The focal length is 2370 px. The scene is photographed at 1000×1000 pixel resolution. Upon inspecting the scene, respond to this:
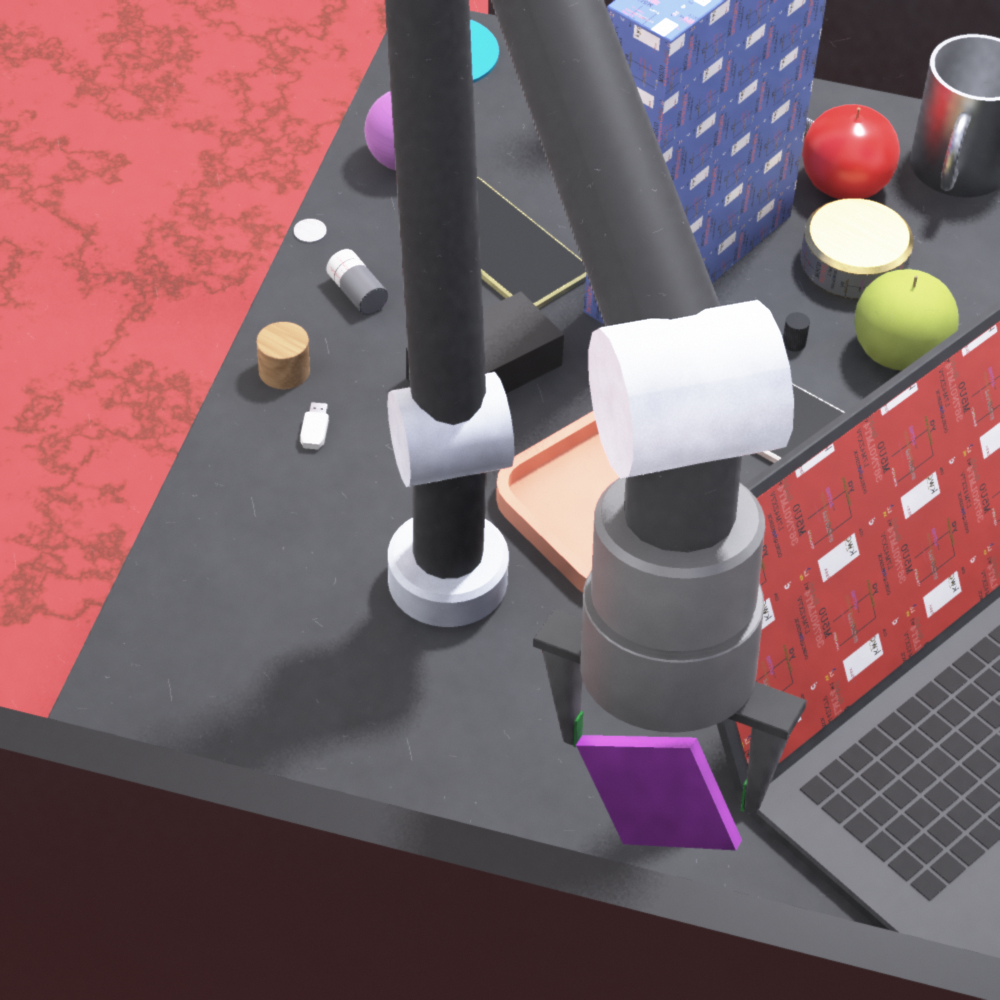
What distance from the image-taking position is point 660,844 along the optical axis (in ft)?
3.846

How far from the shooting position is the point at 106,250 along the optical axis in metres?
2.950

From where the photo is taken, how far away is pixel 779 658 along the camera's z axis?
4.972ft

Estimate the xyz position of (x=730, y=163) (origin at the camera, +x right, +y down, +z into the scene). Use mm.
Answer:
(172, -250, 1763)

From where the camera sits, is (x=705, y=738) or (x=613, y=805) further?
(x=705, y=738)

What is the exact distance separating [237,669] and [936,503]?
0.482 meters

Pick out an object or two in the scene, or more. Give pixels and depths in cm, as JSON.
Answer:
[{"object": "battery", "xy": [357, 282], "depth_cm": 181.0}, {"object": "cylinder", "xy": [283, 355], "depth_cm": 174.6}]

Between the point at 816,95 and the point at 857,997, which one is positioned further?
the point at 816,95

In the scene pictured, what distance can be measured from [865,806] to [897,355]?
38.7 centimetres

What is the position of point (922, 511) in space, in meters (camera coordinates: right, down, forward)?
(0.280, 0.008, 1.570)

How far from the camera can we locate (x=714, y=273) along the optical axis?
184.8cm

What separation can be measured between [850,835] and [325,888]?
58.8 cm

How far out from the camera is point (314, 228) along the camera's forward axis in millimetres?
1880

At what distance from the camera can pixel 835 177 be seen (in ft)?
6.169

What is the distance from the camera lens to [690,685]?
1046 mm

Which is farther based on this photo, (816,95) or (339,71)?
(339,71)

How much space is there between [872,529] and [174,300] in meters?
1.520

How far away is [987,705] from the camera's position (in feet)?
5.194
